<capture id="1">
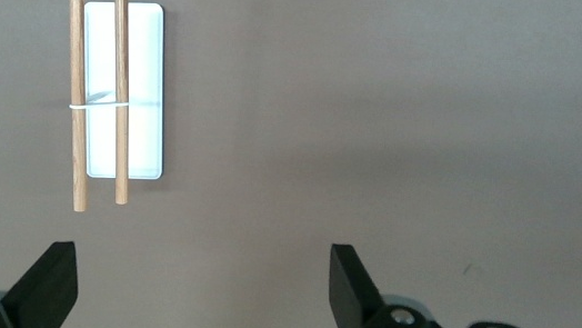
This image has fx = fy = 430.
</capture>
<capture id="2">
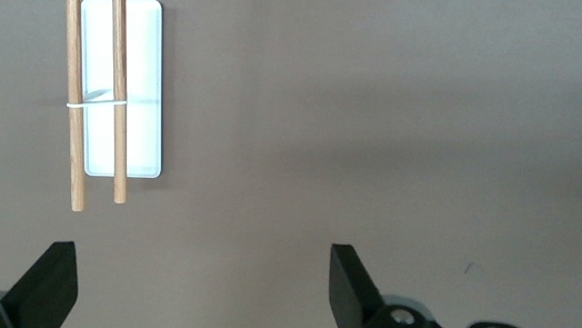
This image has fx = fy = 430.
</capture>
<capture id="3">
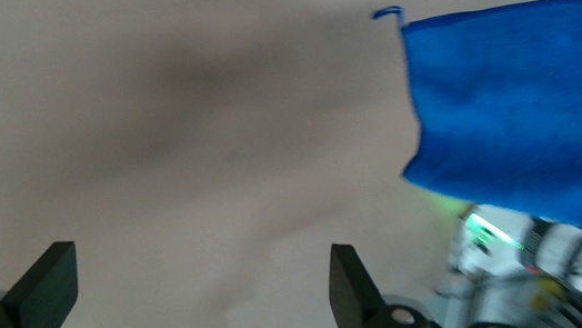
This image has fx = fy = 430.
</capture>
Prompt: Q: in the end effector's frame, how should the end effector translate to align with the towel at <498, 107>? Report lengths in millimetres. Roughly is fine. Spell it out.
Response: right: two hundred thirty-eight millimetres; up: forty-four millimetres

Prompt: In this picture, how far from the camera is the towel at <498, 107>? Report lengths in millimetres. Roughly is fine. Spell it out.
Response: three hundred sixty-three millimetres

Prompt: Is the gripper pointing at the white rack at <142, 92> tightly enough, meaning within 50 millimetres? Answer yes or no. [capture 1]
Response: no

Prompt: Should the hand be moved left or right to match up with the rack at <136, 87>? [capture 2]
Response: left

